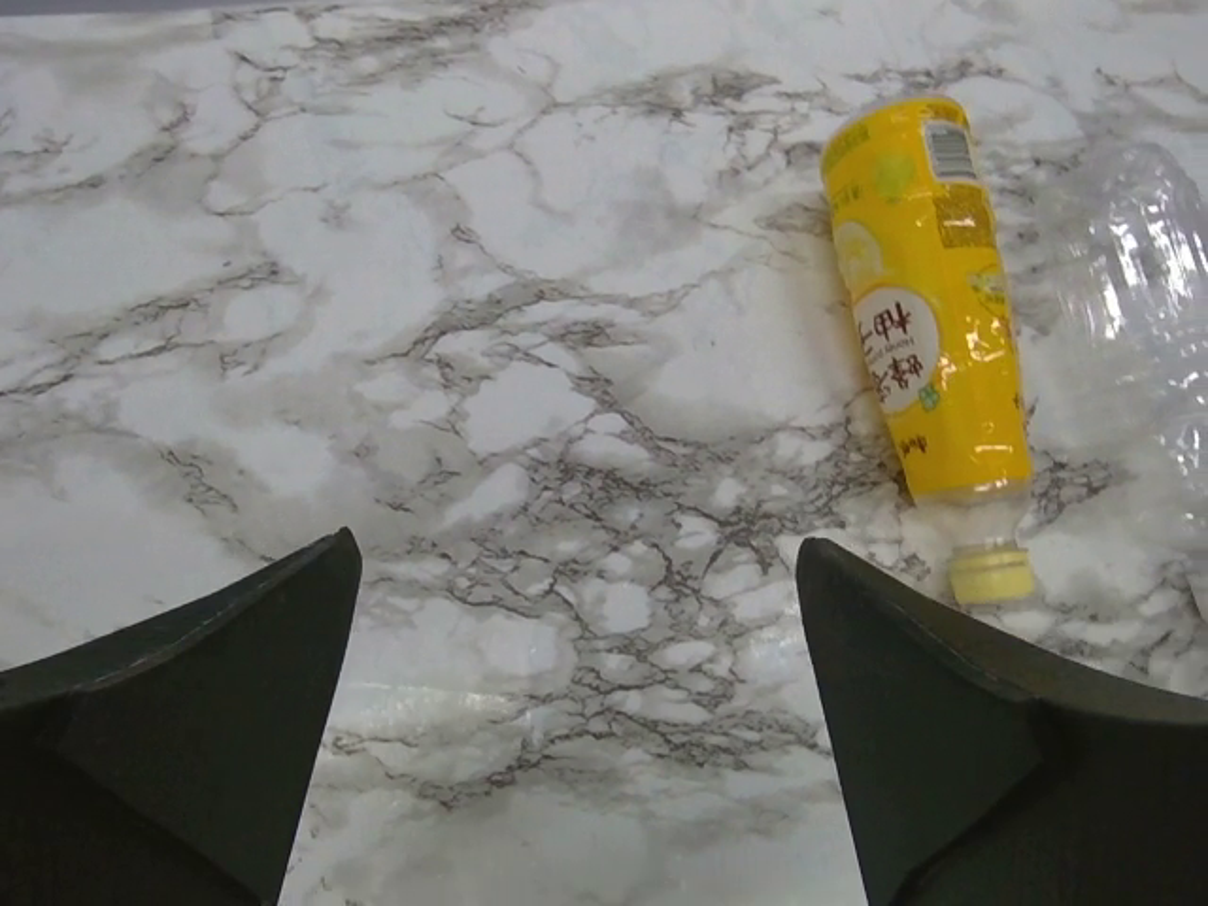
Prompt: If both sat the same distance from one lamp, which of the yellow cap near (988, 576) or the yellow bottle near (912, 218) would cast the smaller shadow?
Response: the yellow cap

Prompt: Held at the same distance in front of a wrist camera, which would block more of the view, the yellow bottle near (912, 218) or the yellow cap near (988, 576)?
Response: the yellow bottle

Prompt: If a crop mistakenly cut the yellow cap near (988, 576) out of the photo, which half was removed, left or right?
Response: right

